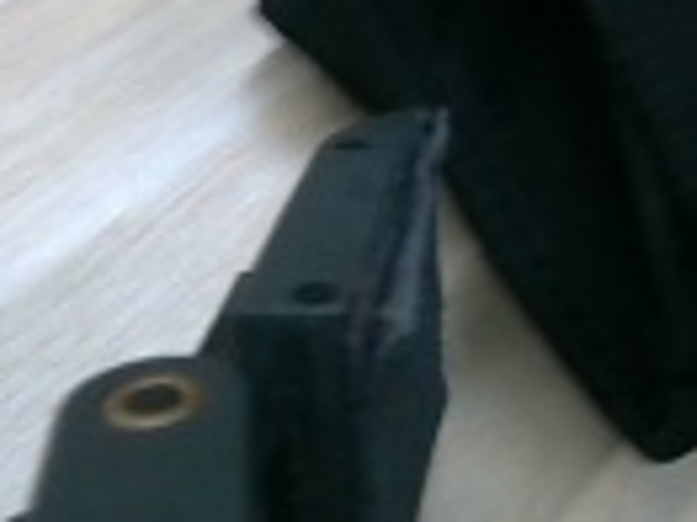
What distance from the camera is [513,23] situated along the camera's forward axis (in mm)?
102

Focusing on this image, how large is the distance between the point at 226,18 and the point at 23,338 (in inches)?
1.72

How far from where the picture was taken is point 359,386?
0.065 metres

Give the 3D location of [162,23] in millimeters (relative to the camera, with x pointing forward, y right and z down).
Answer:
(140, -21, -28)

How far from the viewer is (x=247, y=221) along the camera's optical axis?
13.1cm

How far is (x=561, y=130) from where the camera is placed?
0.102m

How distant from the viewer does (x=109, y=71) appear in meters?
0.137

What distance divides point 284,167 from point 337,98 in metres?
0.011

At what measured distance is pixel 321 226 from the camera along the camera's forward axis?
76 mm

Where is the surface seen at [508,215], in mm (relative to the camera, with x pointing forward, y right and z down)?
(107, 15, -4)

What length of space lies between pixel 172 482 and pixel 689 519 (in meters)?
0.083

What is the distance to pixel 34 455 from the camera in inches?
4.69

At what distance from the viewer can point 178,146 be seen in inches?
5.27

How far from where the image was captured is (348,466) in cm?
6.6

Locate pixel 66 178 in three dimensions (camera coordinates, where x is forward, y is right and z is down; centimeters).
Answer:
(13.1, -2.9, -0.9)

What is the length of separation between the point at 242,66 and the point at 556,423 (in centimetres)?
5.5
